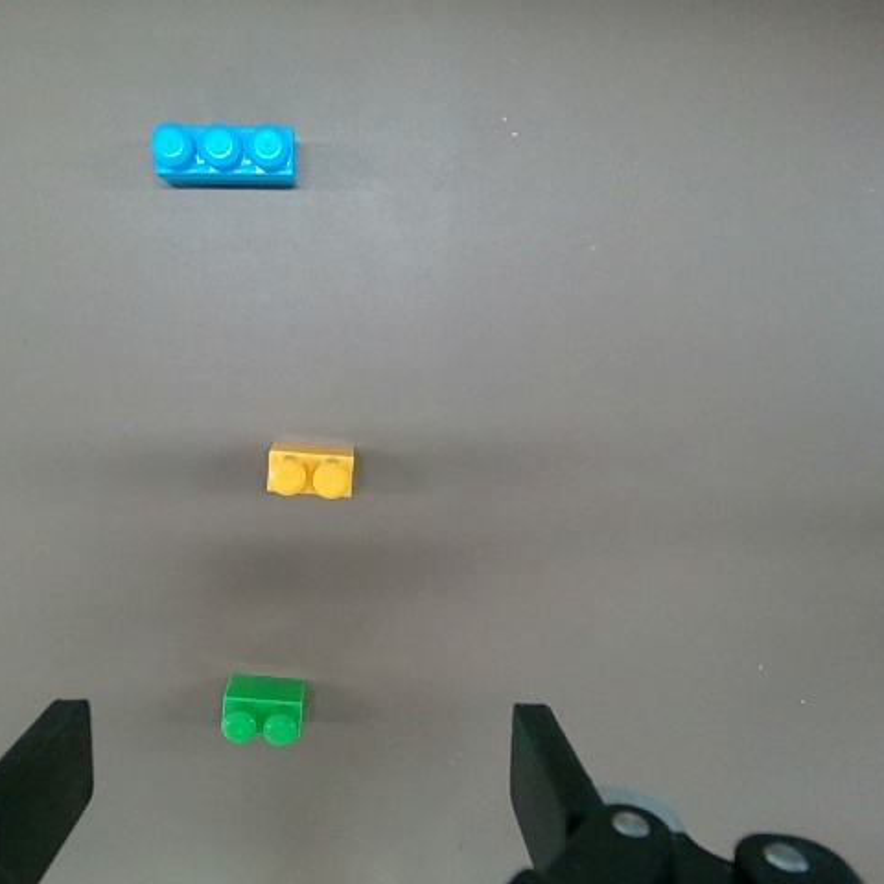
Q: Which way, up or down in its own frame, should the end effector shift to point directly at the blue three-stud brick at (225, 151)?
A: up
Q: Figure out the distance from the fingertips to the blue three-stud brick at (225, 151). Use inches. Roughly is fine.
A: 16 in
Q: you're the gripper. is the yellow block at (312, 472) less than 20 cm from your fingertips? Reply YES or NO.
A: NO
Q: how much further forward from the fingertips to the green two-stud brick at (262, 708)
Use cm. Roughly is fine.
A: 38 cm
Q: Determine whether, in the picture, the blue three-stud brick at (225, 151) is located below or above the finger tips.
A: above
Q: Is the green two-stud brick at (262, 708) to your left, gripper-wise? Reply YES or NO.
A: YES
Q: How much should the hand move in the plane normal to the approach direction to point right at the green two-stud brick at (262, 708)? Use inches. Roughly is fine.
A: left by 2 in, then down by 7 in
